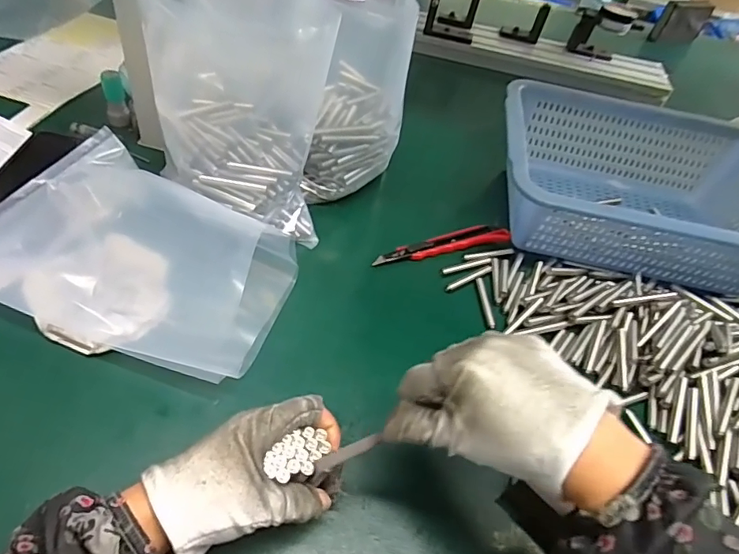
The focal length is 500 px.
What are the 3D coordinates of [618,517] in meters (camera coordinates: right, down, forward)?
(0.110, 0.107, 0.231)

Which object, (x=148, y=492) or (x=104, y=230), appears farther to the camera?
(x=104, y=230)

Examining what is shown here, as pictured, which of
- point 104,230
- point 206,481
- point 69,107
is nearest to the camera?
point 206,481

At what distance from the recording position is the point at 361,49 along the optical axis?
541 millimetres

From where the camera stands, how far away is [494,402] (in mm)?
258

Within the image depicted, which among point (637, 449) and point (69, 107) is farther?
point (69, 107)

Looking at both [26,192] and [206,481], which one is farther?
[26,192]

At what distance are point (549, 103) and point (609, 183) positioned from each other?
0.435 ft

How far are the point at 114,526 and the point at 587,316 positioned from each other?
422 millimetres

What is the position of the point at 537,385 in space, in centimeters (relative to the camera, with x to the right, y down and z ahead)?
(8.6, 5.6, 26.5)

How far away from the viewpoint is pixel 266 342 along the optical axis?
40.8 cm

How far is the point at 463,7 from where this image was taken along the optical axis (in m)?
0.877

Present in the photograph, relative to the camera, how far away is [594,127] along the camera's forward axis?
63.7 centimetres

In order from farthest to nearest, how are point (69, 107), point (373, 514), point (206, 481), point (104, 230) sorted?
point (69, 107)
point (104, 230)
point (373, 514)
point (206, 481)

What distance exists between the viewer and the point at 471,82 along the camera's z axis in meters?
0.883

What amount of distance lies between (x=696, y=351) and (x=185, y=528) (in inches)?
16.95

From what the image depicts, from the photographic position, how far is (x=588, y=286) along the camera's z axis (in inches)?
20.20

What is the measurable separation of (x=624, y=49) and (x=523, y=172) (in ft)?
2.818

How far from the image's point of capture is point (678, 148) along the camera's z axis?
0.642 metres

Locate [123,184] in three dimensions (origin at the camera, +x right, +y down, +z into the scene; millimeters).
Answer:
(-220, -83, 431)

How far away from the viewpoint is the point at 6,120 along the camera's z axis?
542mm

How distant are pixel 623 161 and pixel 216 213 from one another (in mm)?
516

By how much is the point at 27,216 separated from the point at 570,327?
0.500 meters
